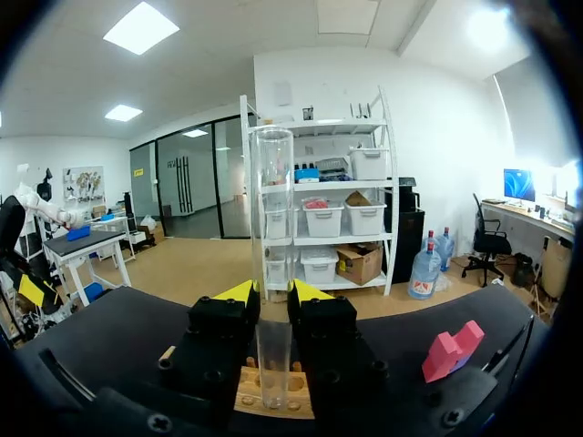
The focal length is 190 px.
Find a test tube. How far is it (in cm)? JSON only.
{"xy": [280, 238], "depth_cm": 9.1}
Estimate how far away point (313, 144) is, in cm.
177.8
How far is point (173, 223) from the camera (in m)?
3.66
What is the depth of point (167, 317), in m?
0.34
